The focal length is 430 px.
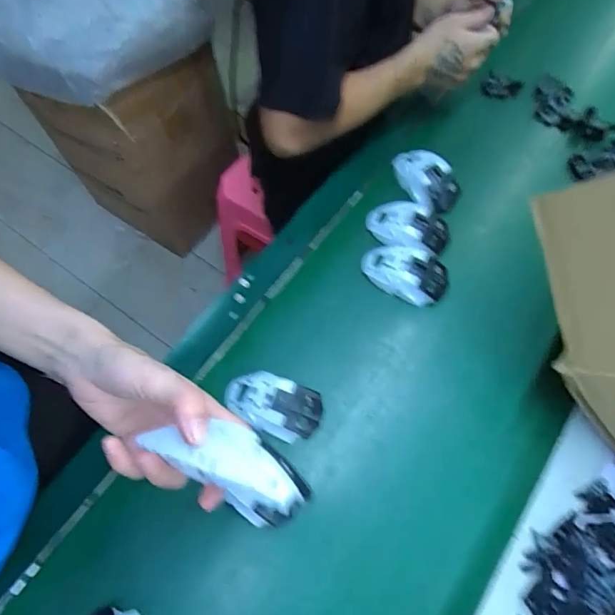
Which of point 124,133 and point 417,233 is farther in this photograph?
point 124,133

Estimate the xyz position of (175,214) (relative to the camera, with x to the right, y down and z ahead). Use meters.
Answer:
(-0.402, -0.286, 1.344)

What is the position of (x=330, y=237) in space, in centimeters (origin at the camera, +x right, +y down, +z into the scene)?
(3.6, -10.2, 62.8)

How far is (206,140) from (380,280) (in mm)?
761

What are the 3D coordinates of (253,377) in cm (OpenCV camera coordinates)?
(-6.4, 8.4, 51.7)

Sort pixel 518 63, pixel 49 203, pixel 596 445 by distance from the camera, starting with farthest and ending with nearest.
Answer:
pixel 49 203 → pixel 518 63 → pixel 596 445

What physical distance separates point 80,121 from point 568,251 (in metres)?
1.077

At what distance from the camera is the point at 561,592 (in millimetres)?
423

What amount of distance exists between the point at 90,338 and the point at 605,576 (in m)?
0.549

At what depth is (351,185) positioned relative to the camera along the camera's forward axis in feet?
2.194

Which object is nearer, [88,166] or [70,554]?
[70,554]

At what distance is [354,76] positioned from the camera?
541 millimetres

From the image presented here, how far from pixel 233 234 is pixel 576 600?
903 mm

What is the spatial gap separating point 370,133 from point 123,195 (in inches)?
35.65

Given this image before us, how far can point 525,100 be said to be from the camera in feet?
2.315

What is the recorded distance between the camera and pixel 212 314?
594 mm

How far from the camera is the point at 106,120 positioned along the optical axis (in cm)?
97.2

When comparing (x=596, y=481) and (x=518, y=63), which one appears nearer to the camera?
(x=596, y=481)

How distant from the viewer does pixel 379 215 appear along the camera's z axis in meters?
0.618

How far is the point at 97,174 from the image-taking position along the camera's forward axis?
1.238 metres

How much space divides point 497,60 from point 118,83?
0.857 metres

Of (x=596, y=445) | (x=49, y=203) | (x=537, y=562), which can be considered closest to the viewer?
(x=537, y=562)

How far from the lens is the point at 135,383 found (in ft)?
0.874
